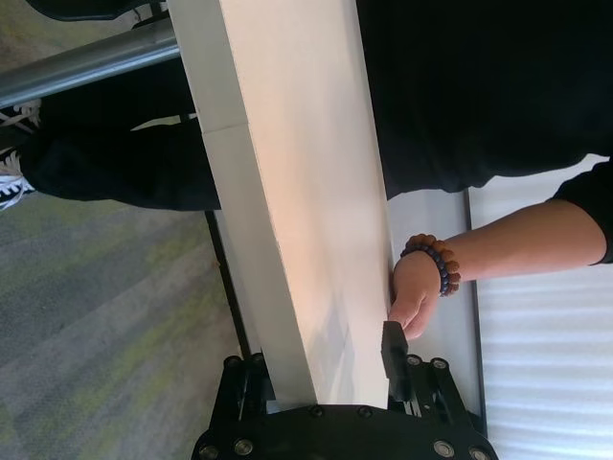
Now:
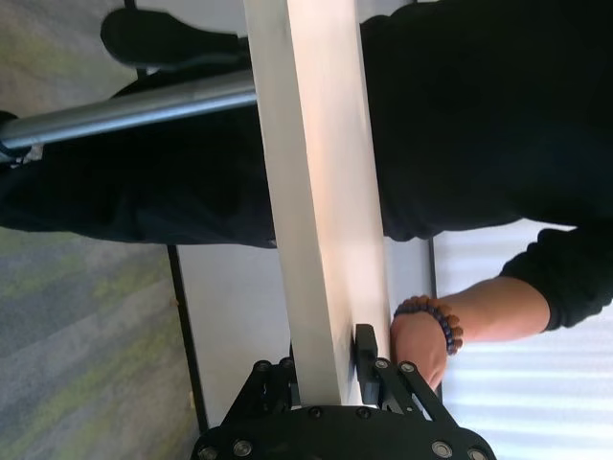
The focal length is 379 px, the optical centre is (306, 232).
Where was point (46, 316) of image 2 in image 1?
[109, 281]
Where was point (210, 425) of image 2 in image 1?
hidden
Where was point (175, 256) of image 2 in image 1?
[213, 220]
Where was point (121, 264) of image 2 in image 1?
[166, 230]
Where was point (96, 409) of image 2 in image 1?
[160, 362]
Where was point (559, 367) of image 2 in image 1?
[598, 303]
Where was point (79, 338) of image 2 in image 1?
[138, 300]
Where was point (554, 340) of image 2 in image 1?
[593, 277]
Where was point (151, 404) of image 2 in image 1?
[206, 357]
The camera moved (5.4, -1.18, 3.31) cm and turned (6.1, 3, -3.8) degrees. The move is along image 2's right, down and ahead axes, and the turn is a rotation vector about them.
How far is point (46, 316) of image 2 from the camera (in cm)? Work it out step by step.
Same point in image 1: (109, 281)
Lens distortion: small
With the camera's turn undone = (109, 281) rotated by (-6.1, -3, 3.8) degrees = (75, 310)
Disparity in x = 75 - 46 = 29 px
Pixels from centre = 75 - 306 = -231 px
Depth = (focal length × move right - pixels from centre × move ahead) / disparity = (379 × 5.4 - (-231) × 3.31) / 29 = (2046.6 - (-764.61)) / 29 = 2811.21 / 29 = 96.9 cm
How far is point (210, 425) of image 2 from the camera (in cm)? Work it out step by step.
Same point in image 1: hidden, so can't triangulate
Depth ≈ 162.0 cm
